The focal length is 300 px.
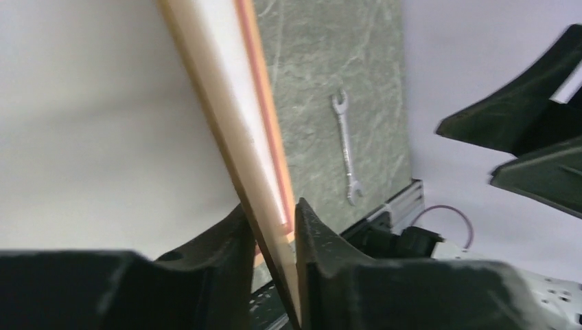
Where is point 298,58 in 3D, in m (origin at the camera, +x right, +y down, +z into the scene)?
(0.014, -0.170, 0.464)

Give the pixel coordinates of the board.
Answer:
(237, 151)

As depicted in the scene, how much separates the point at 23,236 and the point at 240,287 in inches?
11.02

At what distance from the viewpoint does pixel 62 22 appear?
26.0 centimetres

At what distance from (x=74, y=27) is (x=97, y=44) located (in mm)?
20

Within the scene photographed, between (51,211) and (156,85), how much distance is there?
0.513 feet

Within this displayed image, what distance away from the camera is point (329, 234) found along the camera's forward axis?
0.10m

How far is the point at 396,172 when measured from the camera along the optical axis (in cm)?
72.0

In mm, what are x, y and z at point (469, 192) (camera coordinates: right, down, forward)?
(446, 63, 730)

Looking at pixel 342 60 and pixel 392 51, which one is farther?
pixel 392 51

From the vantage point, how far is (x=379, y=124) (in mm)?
648

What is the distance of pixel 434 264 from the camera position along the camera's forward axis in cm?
3.4

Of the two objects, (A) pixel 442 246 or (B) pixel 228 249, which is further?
(A) pixel 442 246

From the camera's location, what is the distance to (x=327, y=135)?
20.63 inches

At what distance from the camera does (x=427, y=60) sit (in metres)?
0.71

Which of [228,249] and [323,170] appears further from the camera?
[323,170]

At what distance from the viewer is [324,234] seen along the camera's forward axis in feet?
0.31

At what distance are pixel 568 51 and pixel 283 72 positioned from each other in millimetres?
319
